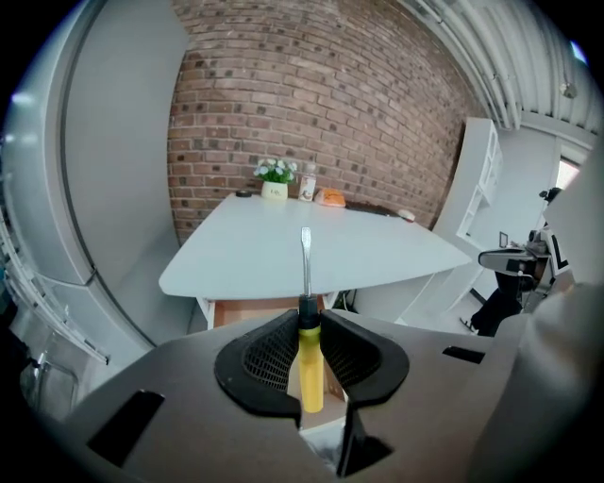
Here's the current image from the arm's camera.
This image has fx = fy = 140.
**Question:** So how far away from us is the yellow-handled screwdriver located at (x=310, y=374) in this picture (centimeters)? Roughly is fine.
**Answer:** 10 cm

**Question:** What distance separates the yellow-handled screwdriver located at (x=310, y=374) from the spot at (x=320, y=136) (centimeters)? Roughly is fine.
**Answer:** 83 cm

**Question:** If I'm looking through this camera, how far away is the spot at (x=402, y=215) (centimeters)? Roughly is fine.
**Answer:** 90 cm

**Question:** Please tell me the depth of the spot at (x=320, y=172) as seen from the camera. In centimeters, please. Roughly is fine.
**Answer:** 72 cm

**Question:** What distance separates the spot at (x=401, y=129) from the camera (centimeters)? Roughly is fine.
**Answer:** 68 cm

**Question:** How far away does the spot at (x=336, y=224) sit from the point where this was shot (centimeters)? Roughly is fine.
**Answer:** 51 cm

